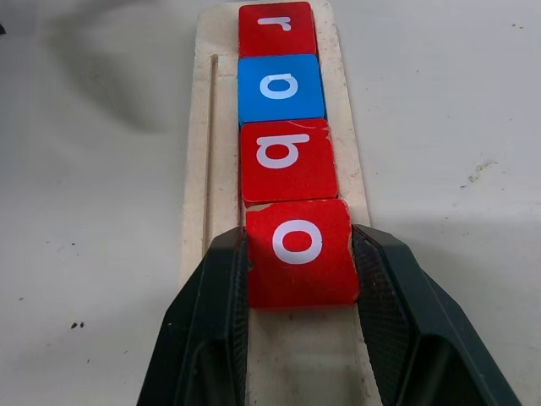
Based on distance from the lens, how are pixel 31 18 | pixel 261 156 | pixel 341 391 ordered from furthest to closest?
1. pixel 31 18
2. pixel 261 156
3. pixel 341 391

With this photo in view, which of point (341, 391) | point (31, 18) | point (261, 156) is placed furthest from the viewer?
point (31, 18)

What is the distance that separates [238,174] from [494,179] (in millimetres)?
91

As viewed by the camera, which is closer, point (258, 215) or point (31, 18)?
point (258, 215)

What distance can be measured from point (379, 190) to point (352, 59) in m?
0.063

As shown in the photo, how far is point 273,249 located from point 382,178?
0.176ft

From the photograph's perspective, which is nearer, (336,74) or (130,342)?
(130,342)

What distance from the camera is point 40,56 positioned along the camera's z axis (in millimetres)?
153

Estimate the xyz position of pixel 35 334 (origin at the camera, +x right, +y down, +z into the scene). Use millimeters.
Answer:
(-72, 41, 103)

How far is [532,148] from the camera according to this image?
0.401ft

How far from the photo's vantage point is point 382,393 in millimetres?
73

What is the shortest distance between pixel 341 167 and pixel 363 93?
4.0cm

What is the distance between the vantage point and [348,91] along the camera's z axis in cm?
13.7

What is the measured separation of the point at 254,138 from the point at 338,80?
46mm

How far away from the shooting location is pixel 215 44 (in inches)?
5.68

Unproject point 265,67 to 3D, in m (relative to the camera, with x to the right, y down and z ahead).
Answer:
(-0.001, -0.053, 0.129)

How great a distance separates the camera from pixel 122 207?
11.9cm

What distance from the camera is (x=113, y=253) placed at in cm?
11.2

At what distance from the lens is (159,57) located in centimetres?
14.8

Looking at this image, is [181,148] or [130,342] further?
[181,148]

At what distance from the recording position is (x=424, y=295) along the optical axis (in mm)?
64

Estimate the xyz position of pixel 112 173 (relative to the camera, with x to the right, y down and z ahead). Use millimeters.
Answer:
(-58, -11, 125)

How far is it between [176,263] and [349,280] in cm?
5.7
